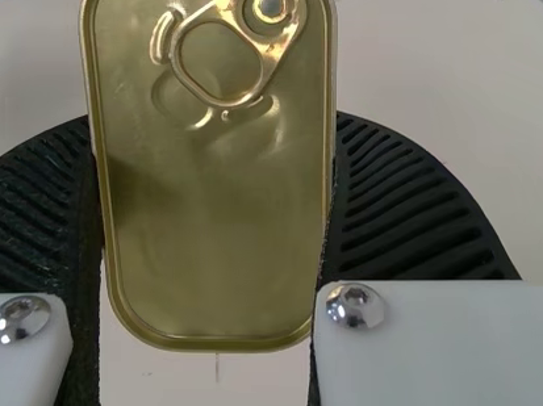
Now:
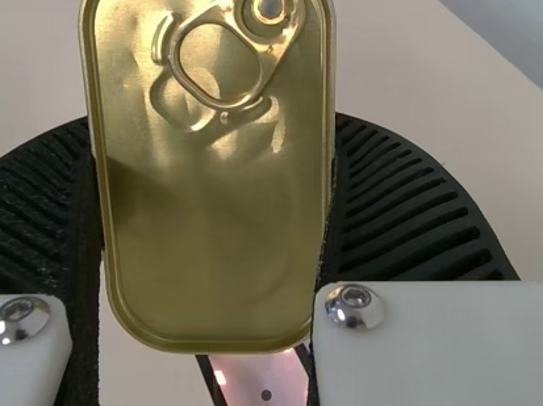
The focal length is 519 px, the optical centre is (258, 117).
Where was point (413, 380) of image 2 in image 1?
on the gripper
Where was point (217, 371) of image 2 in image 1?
hidden
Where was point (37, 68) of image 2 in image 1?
hidden
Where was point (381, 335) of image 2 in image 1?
on the gripper
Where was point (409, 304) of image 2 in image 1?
on the gripper
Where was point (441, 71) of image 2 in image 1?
out of view
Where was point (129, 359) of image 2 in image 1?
hidden
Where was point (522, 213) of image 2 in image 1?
out of view
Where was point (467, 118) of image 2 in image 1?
out of view
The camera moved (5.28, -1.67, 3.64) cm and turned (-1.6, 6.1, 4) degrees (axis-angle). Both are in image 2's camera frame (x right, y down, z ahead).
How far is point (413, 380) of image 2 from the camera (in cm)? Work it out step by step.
In image 1: it moves with the camera, so can't triangulate
Depth by eye ~ 5.5 cm
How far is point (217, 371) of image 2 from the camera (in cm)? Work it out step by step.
In image 1: hidden, so can't triangulate
Depth by eye ~ 22.7 cm
